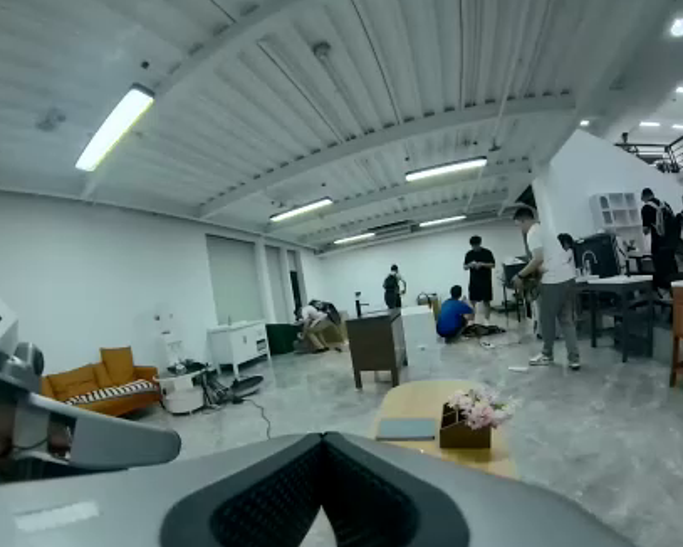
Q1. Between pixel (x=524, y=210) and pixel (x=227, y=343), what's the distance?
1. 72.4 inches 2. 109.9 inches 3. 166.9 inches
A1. 3. 166.9 inches

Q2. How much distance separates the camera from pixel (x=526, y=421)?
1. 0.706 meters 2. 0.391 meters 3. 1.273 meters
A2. 3. 1.273 meters

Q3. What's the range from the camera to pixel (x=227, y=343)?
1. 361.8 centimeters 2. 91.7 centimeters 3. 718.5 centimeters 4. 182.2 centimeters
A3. 1. 361.8 centimeters

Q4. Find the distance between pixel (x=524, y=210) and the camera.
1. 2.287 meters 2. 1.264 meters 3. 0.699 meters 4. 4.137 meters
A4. 1. 2.287 meters

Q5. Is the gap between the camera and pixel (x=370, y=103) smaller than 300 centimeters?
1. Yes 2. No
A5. 1. Yes

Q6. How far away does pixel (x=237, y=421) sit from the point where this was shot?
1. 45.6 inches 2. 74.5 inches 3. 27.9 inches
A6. 2. 74.5 inches

